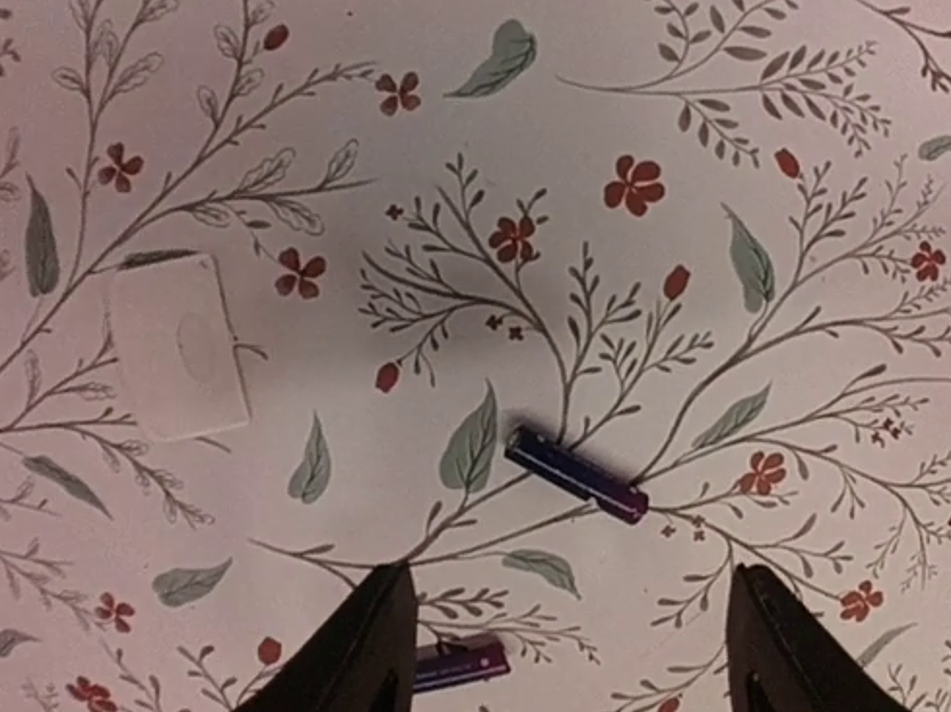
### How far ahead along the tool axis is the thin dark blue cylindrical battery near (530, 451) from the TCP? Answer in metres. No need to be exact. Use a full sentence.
The thin dark blue cylindrical battery near (530, 451) lies ahead of the gripper tips, along the gripper axis, by 0.07 metres.

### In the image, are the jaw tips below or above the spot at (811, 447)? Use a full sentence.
In the image, the jaw tips are below the spot at (811, 447).

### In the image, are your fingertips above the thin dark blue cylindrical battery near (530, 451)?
No.

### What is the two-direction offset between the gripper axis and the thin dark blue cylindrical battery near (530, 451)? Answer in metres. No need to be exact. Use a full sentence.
To center the thin dark blue cylindrical battery near (530, 451) on the tool axis, the gripper moves 0.01 metres to the left and 0.03 metres down.

